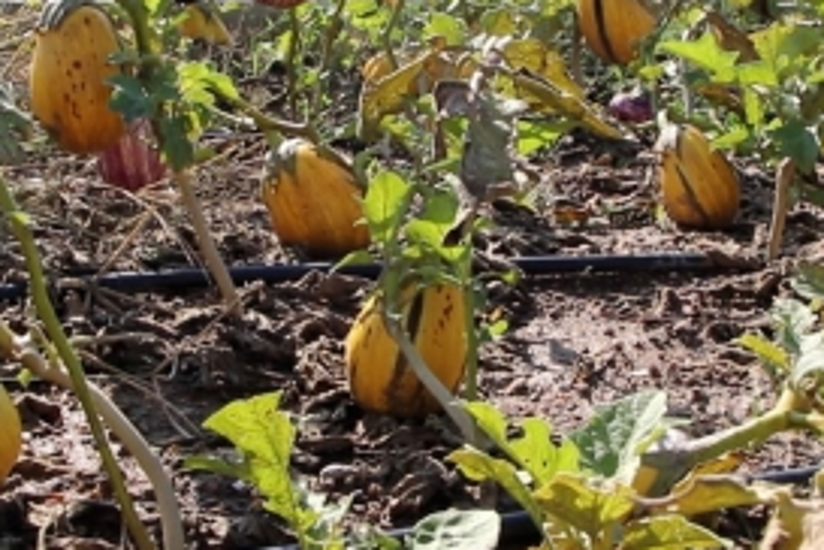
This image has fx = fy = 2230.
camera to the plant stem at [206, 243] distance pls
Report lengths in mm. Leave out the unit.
1678
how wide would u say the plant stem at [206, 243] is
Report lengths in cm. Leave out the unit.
1.5
